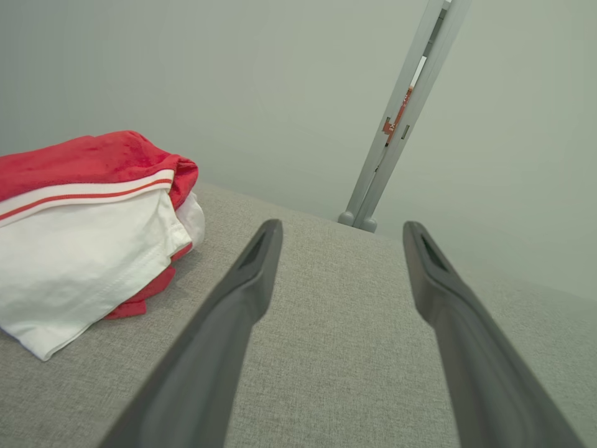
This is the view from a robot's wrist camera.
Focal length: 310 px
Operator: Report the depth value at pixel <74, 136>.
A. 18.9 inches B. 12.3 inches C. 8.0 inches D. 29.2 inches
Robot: D
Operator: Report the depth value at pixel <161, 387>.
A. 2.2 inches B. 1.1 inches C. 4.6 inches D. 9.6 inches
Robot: A
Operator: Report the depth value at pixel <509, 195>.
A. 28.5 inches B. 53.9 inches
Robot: A
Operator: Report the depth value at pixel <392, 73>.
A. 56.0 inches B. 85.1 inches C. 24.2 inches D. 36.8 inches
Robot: C
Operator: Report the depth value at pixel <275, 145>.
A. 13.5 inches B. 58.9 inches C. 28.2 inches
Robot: C
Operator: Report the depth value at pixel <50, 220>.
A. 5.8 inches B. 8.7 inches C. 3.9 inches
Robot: B
